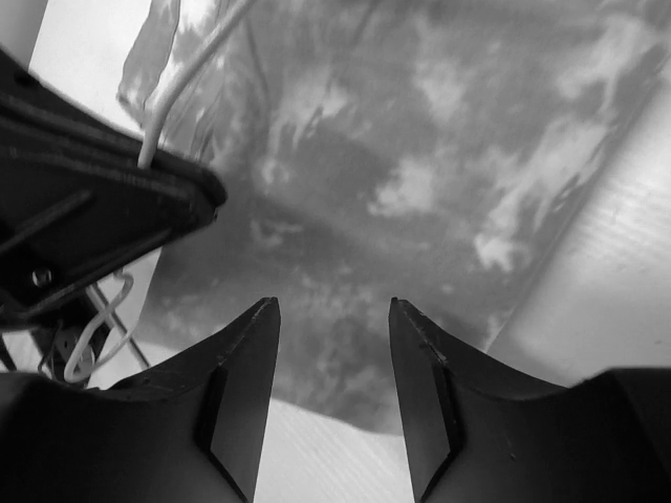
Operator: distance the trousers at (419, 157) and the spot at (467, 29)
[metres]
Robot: 0.050 m
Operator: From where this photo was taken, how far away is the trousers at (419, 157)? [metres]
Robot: 0.171 m
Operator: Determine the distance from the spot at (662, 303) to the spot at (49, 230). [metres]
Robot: 0.226 m
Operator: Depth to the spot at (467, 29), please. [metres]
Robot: 0.153 m
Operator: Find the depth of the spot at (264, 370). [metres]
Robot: 0.124 m
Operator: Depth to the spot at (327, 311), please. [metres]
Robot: 0.188 m
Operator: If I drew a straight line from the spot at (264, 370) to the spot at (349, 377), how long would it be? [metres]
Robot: 0.070 m
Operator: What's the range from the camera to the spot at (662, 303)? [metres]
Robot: 0.162 m
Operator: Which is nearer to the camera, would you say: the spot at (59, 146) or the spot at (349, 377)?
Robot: the spot at (59, 146)
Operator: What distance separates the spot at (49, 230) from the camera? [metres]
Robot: 0.133 m
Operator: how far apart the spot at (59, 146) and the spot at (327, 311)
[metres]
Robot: 0.119 m
